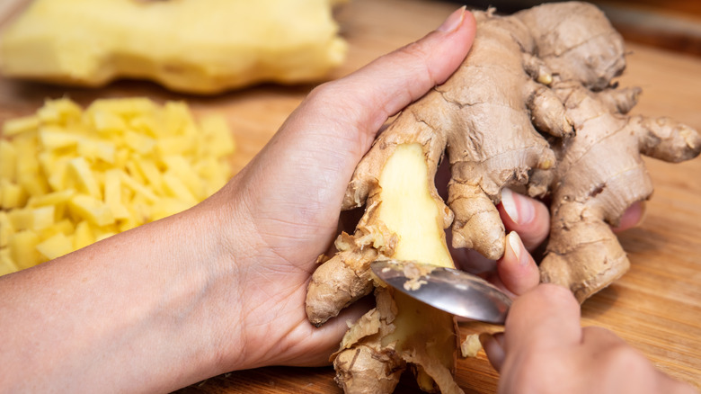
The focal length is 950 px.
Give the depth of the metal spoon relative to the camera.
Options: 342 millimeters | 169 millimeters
342 millimeters
